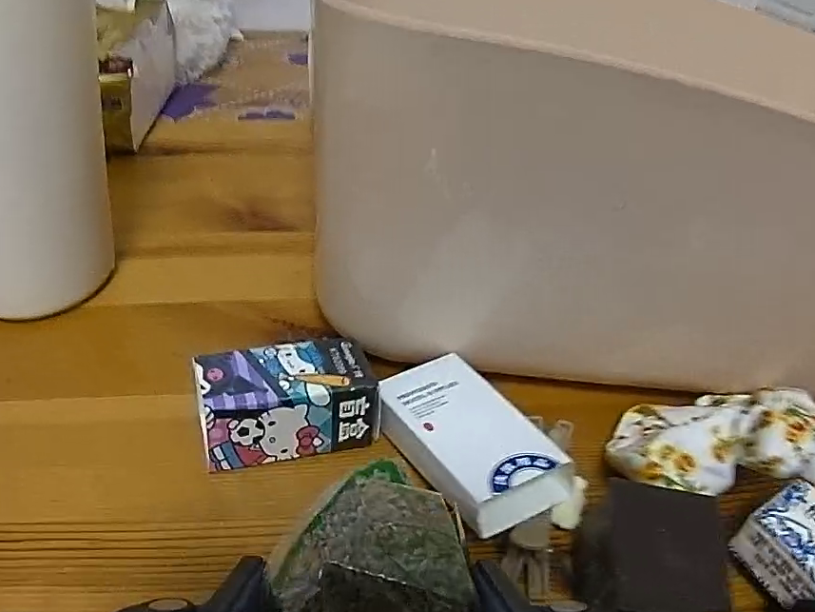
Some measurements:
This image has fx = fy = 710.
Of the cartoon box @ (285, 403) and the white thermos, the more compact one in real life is the cartoon box.
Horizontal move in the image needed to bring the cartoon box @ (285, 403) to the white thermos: left.
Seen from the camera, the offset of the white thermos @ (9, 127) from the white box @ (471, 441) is 5.3 inches to the left, 3.7 inches up and 0.1 inches back.
